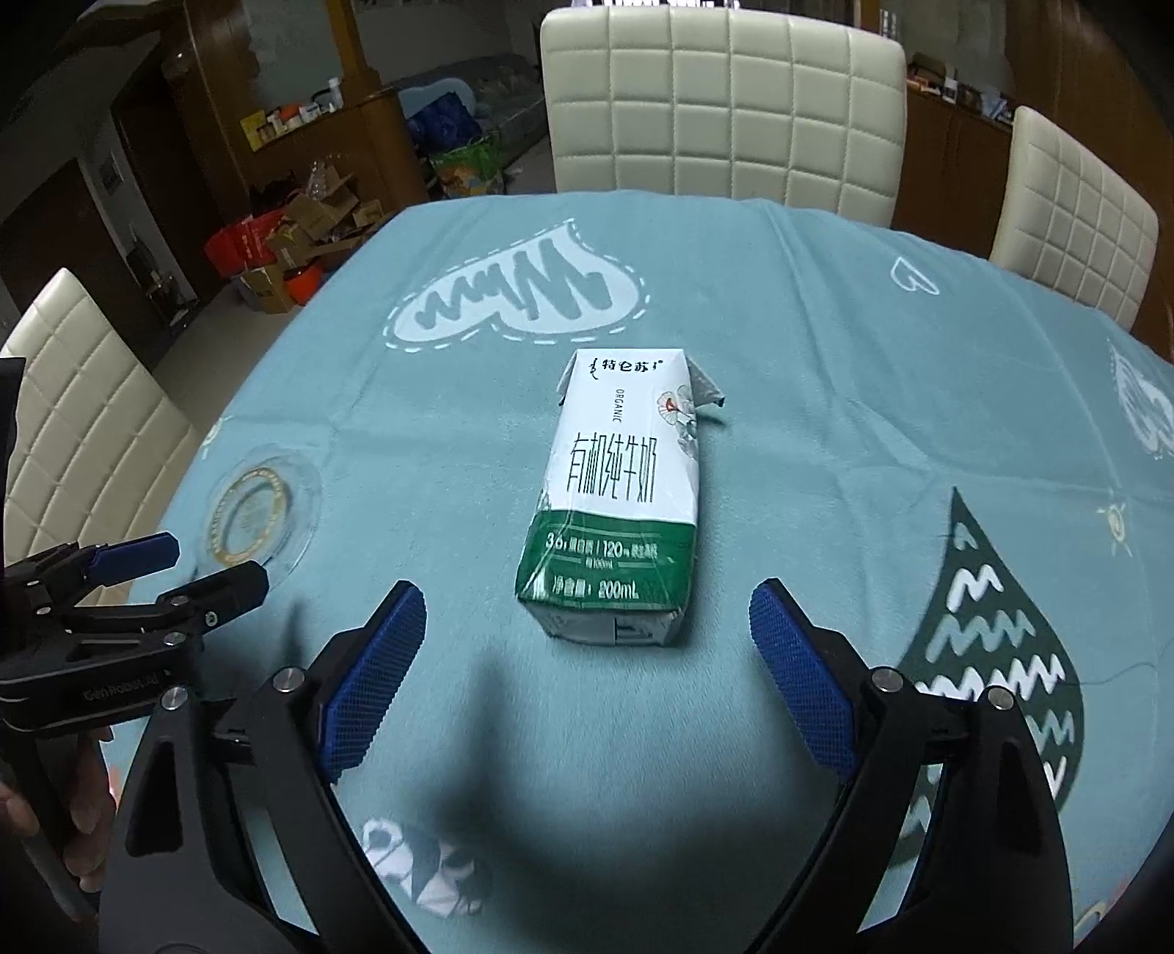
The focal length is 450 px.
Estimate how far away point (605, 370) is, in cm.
15.8
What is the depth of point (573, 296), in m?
0.255
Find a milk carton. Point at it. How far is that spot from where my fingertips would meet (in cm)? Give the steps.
Where the fingertips would meet: pixel (589, 596), depth ~ 12.9 cm
Milk carton: pixel (624, 500), depth ~ 13.0 cm
Forward = object depth - fingertip depth = 13.0 - 12.9 = 0.1 cm
Right of the fingertips ~ 1.0 cm
Down from the fingertips ~ -2.8 cm
Total distance = sqrt(forward**2 + right**2 + down**2) = sqrt(0.1**2 + 1.0**2 + (-2.8)**2) = 3.0 cm
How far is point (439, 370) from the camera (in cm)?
23.0
